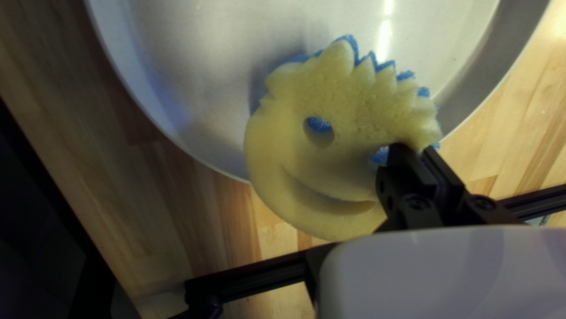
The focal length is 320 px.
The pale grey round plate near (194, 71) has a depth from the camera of 17.7 centimeters.
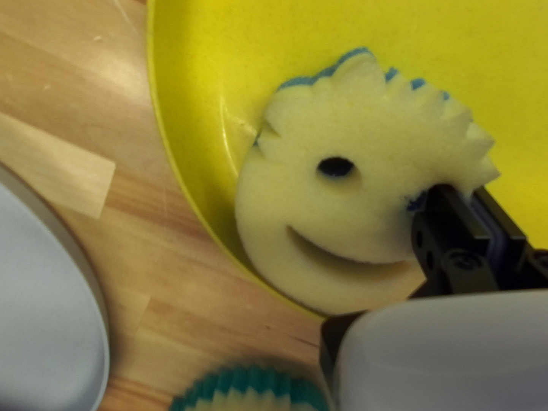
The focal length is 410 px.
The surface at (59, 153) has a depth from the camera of 19.5 centimeters.
